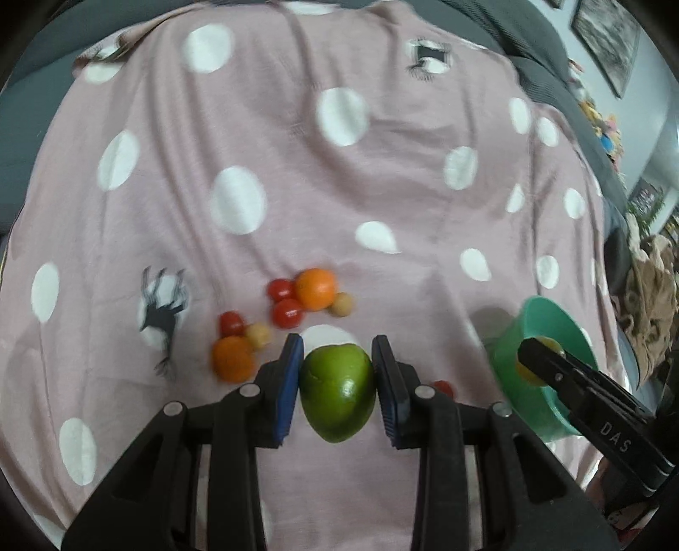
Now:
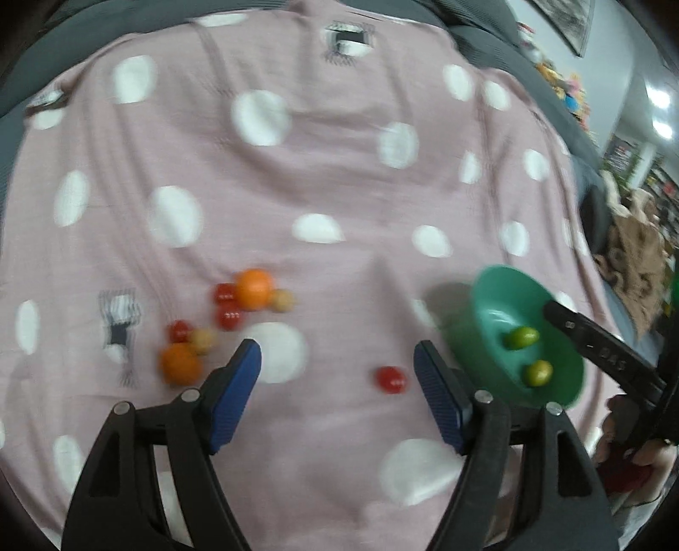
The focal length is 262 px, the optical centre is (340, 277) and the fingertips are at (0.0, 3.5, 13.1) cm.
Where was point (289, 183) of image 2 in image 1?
[356, 187]
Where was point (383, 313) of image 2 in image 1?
[435, 329]
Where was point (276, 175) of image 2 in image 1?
[345, 176]
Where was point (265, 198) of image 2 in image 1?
[332, 197]
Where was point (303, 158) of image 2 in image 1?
[374, 164]
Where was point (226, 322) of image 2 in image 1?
[283, 319]
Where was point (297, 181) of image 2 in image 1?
[365, 186]
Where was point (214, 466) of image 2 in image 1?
[259, 468]
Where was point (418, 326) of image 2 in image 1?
[465, 345]
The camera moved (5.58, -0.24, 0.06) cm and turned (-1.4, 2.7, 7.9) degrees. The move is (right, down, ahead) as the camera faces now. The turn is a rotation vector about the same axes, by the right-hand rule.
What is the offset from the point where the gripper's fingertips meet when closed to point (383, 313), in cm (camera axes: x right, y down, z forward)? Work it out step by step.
In image 1: (435, 329)
Lens distortion: too large to triangulate
Depth by eye ≈ 29.1 cm
Right of the camera ≈ 4.9 cm
Down from the camera ≈ 4.1 cm
From the fingertips = (right, down, depth) - fingertips = (4.9, 4.1, 29.1) - (0.0, 3.5, 13.1) = (4.9, 0.6, 16.0) cm
If I closed now, would that point be between the fingertips? no
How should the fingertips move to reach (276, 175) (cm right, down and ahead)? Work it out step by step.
In image 1: (345, 176)
Lens distortion: too large to triangulate
Depth by eye ≈ 30.2 cm
Right of the camera ≈ -7.9 cm
Down from the camera ≈ -12.8 cm
From the fingertips = (right, down, depth) - fingertips = (-7.9, -12.8, 30.2) - (0.0, 3.5, 13.1) = (-7.9, -16.3, 17.1) cm
If I closed now, would that point be between the fingertips? no
